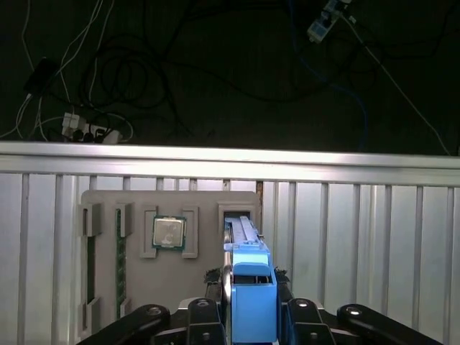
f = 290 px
Which way, left or right in the camera's view, would the disk move if kicked on the side turned toward the processor chip at column 170, row 233?
Options: left | right
Answer:
right
If the disk were spun around to face directly toward the processor chip at column 170, row 233, which side of the picture would it be facing, left or right?
Options: left | right
Answer:
left
Which of the processor chip at column 170, row 233 or the disk could a straight wire from the camera reach using the shorter length?
Options: the disk | the processor chip
Answer:
the disk
Would the processor chip at column 170, row 233 need a longer hook than the disk to pull it in to the camera?
Options: yes | no
Answer:
yes
